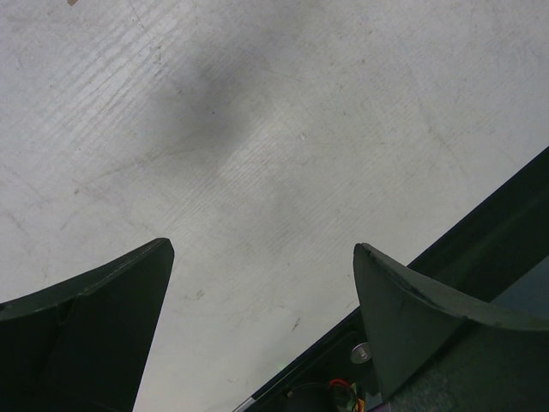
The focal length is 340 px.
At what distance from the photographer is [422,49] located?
261mm

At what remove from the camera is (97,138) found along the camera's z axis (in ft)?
0.755

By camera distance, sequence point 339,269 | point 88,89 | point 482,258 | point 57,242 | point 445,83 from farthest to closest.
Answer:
point 482,258
point 339,269
point 445,83
point 57,242
point 88,89

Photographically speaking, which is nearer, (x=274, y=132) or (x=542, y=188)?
(x=274, y=132)

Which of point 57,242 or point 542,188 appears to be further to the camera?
point 542,188

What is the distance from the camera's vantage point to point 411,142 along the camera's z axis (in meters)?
0.291

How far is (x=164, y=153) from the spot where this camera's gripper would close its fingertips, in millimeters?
134

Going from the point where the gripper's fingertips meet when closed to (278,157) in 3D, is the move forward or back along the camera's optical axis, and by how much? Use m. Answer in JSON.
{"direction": "forward", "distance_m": 0.118}

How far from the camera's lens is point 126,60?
0.709ft

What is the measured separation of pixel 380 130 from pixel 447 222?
13.1cm

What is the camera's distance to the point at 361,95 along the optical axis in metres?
0.264

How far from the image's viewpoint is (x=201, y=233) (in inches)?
10.89

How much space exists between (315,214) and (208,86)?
136 millimetres

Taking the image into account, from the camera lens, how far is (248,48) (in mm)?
231

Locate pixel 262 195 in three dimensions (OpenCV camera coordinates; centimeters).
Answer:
(-0.9, -1.2, 27.7)

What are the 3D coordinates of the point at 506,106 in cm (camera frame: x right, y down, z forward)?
(21.1, -9.3, 30.1)

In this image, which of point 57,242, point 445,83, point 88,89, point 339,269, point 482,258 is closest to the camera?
point 88,89

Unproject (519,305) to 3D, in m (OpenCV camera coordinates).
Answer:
(0.312, 0.120, 0.422)

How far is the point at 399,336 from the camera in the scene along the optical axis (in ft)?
0.310

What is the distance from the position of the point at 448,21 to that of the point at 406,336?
265mm

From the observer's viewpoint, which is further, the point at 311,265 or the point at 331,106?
the point at 311,265

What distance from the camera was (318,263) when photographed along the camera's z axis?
0.318 metres

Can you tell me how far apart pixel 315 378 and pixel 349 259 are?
146 mm

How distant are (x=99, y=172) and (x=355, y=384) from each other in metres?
0.360

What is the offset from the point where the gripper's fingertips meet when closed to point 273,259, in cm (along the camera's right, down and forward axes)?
(0.5, 2.7, 15.4)

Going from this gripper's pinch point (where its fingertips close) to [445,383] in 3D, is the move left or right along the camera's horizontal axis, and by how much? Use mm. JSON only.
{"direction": "right", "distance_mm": 41}

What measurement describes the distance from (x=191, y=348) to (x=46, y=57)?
10.29 inches
